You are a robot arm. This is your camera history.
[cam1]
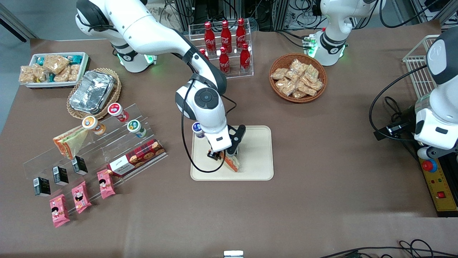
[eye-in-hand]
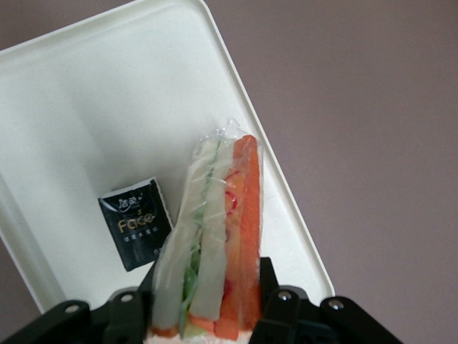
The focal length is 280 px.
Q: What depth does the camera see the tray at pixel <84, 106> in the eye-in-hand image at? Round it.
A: 28cm
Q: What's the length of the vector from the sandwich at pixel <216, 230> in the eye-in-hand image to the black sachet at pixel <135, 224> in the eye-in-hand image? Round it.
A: 14cm
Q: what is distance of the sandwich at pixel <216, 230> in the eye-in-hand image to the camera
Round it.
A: 14cm
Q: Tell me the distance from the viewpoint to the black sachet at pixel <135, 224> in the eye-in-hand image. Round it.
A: 26cm
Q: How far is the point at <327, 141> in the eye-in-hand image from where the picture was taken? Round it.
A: 31cm
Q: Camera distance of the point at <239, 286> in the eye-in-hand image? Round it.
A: 12cm
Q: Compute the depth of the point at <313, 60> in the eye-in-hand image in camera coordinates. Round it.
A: 31cm
